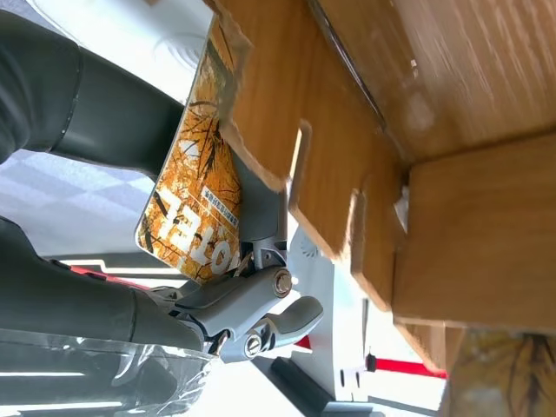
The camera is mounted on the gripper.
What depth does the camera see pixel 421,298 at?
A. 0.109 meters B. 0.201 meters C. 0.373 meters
A. 0.109 meters
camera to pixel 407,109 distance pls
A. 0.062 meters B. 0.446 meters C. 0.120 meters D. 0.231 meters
C. 0.120 meters
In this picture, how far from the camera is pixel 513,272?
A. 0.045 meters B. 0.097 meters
B. 0.097 meters
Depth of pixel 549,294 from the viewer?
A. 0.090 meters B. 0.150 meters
A. 0.090 meters
